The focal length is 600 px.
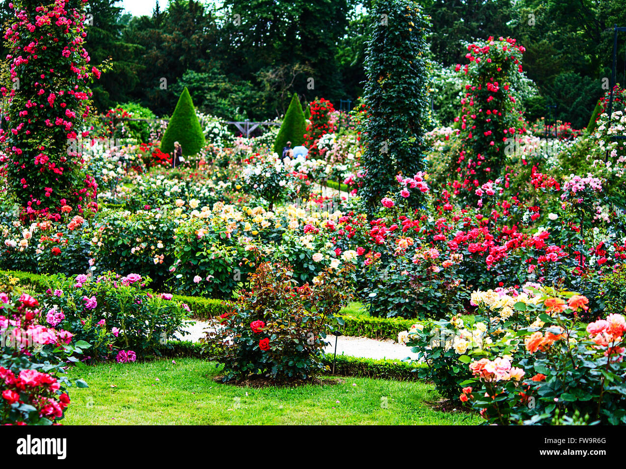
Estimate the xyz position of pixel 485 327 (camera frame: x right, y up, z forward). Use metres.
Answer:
(0.95, -0.52, 3.31)

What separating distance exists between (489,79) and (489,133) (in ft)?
3.20

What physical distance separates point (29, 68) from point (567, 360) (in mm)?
8555

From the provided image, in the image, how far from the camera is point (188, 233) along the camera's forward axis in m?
6.72

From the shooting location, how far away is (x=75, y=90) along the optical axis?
29.5 feet

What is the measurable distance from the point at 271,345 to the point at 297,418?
2.43ft

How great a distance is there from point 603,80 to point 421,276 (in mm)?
10465

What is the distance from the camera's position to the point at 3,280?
5952 mm

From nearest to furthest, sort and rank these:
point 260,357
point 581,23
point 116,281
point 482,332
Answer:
point 482,332
point 260,357
point 116,281
point 581,23

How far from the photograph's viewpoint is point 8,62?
8877 millimetres

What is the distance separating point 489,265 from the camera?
6.74m

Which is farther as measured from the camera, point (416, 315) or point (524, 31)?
point (524, 31)

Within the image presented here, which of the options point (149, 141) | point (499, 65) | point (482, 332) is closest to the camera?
point (482, 332)

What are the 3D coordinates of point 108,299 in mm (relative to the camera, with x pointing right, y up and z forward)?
(-1725, -550, 5030)

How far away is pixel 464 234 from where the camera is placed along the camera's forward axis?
23.5 ft

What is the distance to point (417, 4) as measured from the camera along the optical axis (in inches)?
363

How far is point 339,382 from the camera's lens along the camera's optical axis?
4.64 metres

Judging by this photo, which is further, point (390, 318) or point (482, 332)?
point (390, 318)

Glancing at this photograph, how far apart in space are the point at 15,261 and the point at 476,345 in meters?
6.73

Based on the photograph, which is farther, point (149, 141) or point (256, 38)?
point (256, 38)

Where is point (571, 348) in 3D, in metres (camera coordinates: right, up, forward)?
(1.11, -0.49, 2.58)

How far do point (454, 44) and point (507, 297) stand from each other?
28.6 meters

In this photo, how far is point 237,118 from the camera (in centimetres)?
2957
